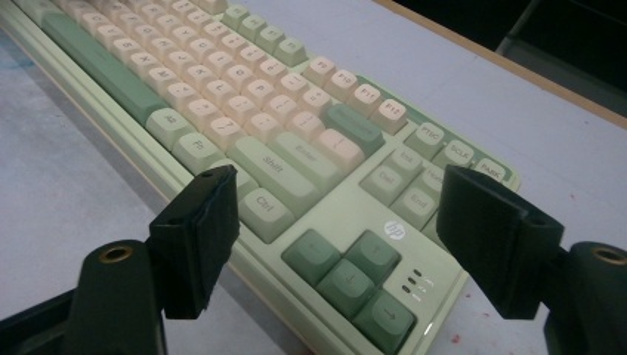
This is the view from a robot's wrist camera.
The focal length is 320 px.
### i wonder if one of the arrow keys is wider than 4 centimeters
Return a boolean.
False

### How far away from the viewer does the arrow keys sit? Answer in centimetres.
12.6

